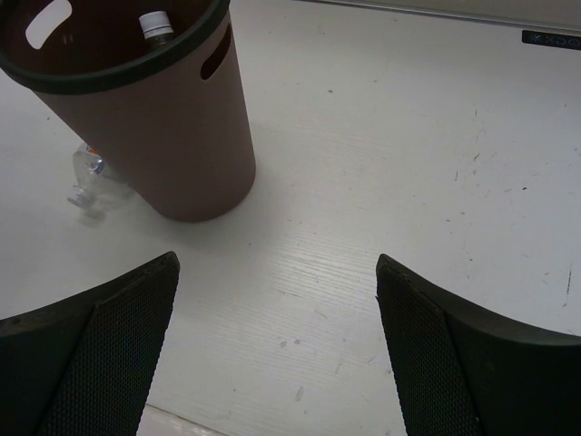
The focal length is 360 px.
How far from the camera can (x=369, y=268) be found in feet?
1.368

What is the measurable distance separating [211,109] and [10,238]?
1.214ft

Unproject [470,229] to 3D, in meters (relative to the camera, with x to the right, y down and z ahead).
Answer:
(0.219, 0.007, 0.430)

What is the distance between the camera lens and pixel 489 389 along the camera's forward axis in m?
0.062

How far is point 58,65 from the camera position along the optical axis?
333mm

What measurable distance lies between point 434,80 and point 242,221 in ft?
1.208

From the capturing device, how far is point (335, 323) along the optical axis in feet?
1.285

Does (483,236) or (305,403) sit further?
(483,236)

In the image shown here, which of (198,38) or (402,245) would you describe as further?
(402,245)

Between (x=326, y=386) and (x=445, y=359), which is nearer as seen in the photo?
(x=445, y=359)

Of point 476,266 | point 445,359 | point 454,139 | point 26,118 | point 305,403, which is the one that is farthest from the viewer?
point 26,118

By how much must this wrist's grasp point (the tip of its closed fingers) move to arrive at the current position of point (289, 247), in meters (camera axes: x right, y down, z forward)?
(0.004, 0.013, 0.287)

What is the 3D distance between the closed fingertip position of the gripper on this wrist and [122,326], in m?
0.065

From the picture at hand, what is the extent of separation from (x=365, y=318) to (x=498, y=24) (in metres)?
0.555

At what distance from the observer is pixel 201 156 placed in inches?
13.61

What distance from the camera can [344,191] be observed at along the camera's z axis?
18.37 inches

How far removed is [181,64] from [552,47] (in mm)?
607

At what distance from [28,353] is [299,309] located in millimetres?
348

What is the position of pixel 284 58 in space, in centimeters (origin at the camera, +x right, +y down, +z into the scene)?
(-1.0, -27.6, 59.2)

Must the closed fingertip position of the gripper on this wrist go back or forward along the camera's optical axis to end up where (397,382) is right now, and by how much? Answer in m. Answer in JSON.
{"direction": "back", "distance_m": 0.032}

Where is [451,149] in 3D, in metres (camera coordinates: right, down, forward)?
(0.220, -0.101, 0.484)

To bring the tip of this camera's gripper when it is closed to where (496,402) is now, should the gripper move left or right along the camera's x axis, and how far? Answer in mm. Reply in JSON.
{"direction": "right", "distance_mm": 43}

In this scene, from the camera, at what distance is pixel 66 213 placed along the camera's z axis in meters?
0.485

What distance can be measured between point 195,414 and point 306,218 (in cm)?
25.1

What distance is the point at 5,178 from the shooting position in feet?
1.710

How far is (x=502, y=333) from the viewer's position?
68 mm

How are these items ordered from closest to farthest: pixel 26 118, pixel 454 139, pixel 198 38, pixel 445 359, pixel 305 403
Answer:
pixel 445 359 → pixel 198 38 → pixel 305 403 → pixel 454 139 → pixel 26 118
